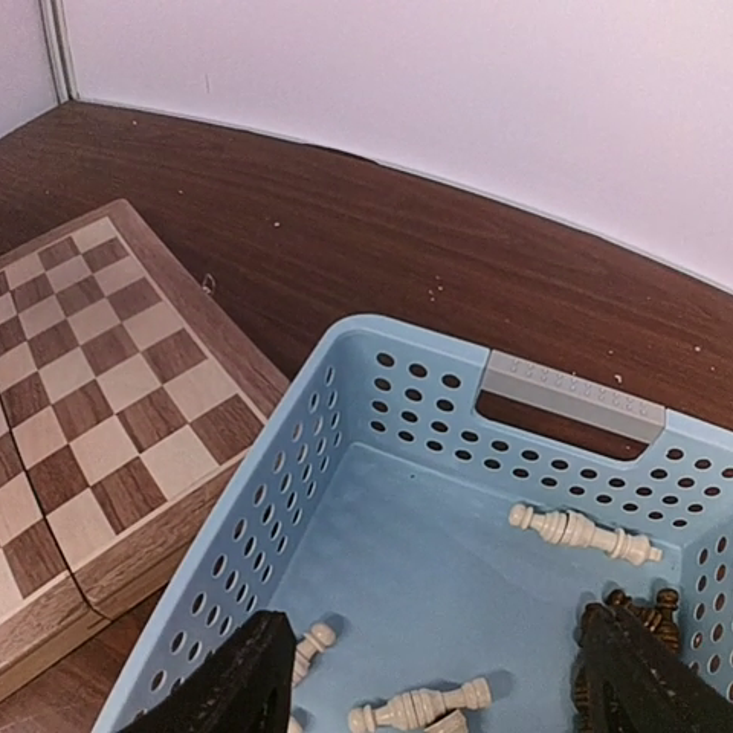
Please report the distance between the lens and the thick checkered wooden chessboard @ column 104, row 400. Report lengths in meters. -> 0.235 m
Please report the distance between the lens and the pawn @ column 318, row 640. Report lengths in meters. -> 0.189 m
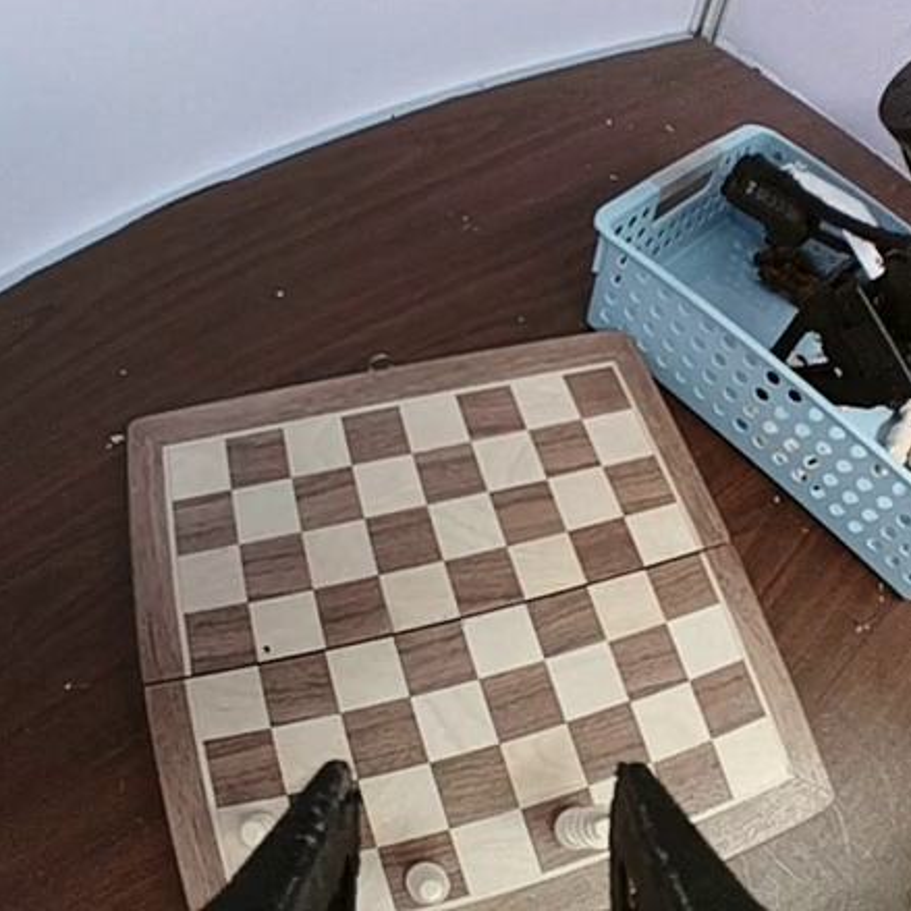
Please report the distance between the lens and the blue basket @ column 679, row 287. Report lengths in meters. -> 0.348 m
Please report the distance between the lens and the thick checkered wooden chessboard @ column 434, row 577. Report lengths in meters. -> 0.313 m
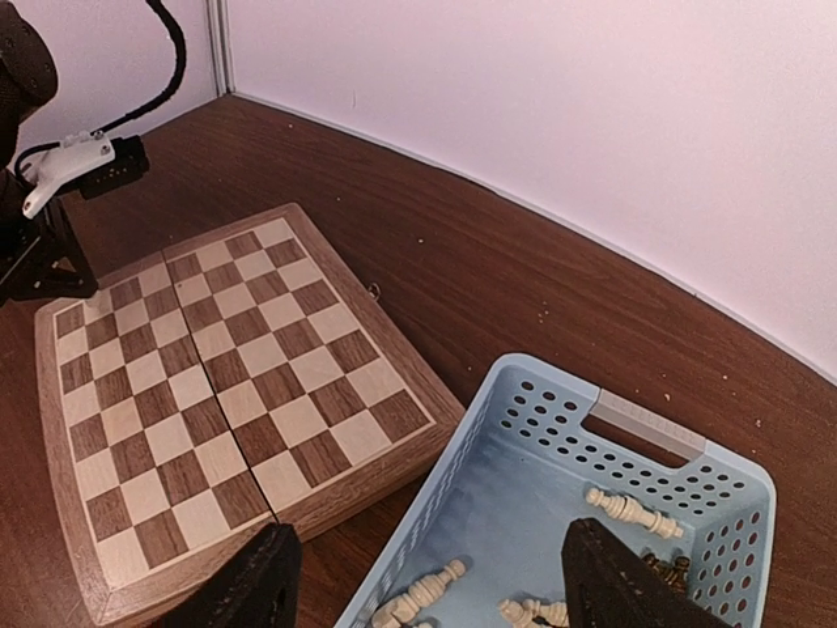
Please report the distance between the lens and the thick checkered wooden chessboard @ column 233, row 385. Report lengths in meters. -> 0.287 m
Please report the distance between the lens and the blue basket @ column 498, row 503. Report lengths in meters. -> 0.277 m
